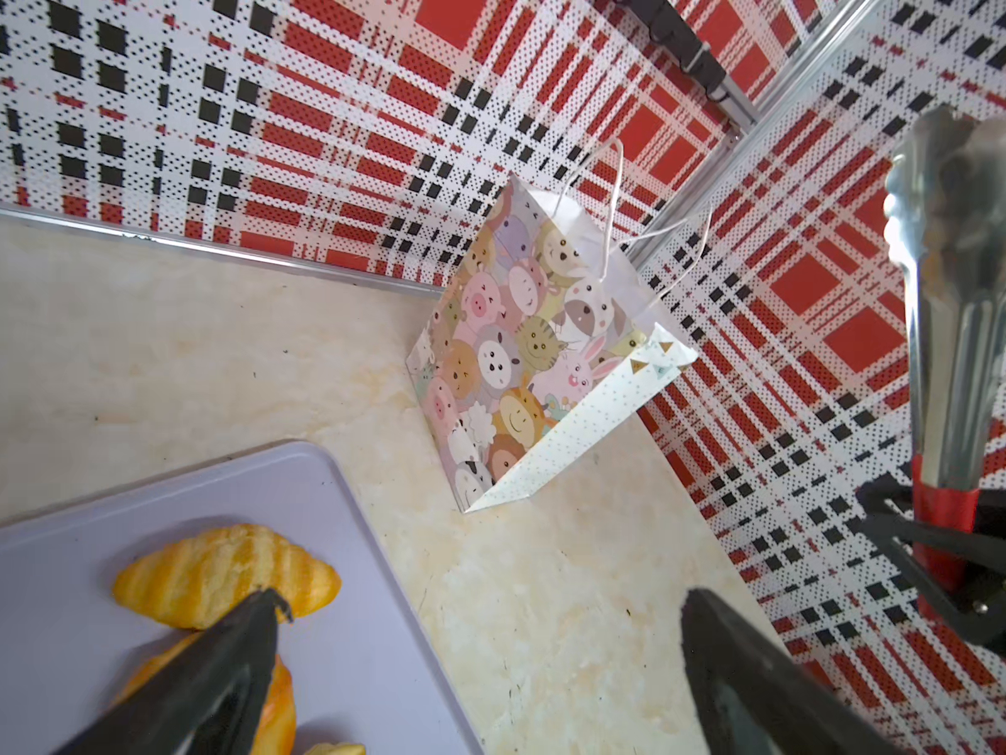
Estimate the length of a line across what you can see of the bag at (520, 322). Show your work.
Real size ~ 24.0 cm
Opposite edges: (475, 237), (587, 448)
Size in pixels = sqrt((587 - 475)**2 + (448 - 237)**2) = 239 px
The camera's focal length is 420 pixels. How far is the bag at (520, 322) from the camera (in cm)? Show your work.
Depth = focal length * real size / size in pixels = 420 * 24.0 / 239 = 42.2 cm
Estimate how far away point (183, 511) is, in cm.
33.2
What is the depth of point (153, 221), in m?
0.510
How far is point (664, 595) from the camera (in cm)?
56.3
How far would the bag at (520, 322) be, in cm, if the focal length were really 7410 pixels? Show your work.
Depth = focal length * real size / size in pixels = 7410 * 24.0 / 239 = 744.1 cm
